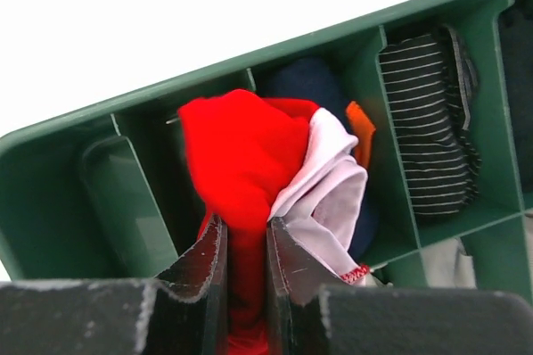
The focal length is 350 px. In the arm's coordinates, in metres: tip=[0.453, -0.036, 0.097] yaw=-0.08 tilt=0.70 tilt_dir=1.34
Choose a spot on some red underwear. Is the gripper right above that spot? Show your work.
Red underwear: at (243, 164)
Spot straight below the gripper: (249, 219)
Error right in the picture ~ -0.003 m
Error up in the picture ~ 0.027 m
Picture right, in the arm's axes = (cos(yaw), sin(yaw)) = (cos(-0.08), sin(-0.08)) = (0.997, -0.080)
Picture up, in the arm's axes = (-sin(yaw), cos(yaw)) = (0.080, 0.997)
Move = error right * picture right + error up * picture up = -0.003 * (0.997, -0.080) + 0.027 * (0.080, 0.997) = (-0.001, 0.027) m
Target = tip + move = (0.453, -0.036) + (-0.001, 0.027) = (0.452, -0.009) m
Length of the move = sqrt((-0.001)**2 + 0.027**2) = 0.027 m
Lined up (within 0.02 m)? 0.027 >= 0.02, so no
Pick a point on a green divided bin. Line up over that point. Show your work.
Green divided bin: at (43, 195)
Spot straight below the gripper: (249, 219)
Error right in the picture ~ -0.099 m
Error up in the picture ~ 0.005 m
Picture right, in the arm's axes = (cos(yaw), sin(yaw)) = (cos(-0.08), sin(-0.08)) = (0.997, -0.080)
Picture up, in the arm's axes = (-sin(yaw), cos(yaw)) = (0.080, 0.997)
Move = error right * picture right + error up * picture up = -0.099 * (0.997, -0.080) + 0.005 * (0.080, 0.997) = (-0.098, 0.013) m
Target = tip + move = (0.453, -0.036) + (-0.098, 0.013) = (0.355, -0.023) m
Length of the move = sqrt((-0.098)**2 + 0.013**2) = 0.099 m
Already lined up (within 0.02 m)? 0.099 >= 0.02, so no
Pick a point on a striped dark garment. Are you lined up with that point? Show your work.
Striped dark garment: at (430, 142)
Spot straight below the gripper: (249, 219)
Error right in the picture ~ 0.101 m
Error up in the picture ~ 0.029 m
Picture right, in the arm's axes = (cos(yaw), sin(yaw)) = (cos(-0.08), sin(-0.08)) = (0.997, -0.080)
Picture up, in the arm's axes = (-sin(yaw), cos(yaw)) = (0.080, 0.997)
Move = error right * picture right + error up * picture up = 0.101 * (0.997, -0.080) + 0.029 * (0.080, 0.997) = (0.103, 0.021) m
Target = tip + move = (0.453, -0.036) + (0.103, 0.021) = (0.556, -0.015) m
Length of the move = sqrt(0.103**2 + 0.021**2) = 0.105 m
Lined up (within 0.02 m)? 0.105 >= 0.02, so no
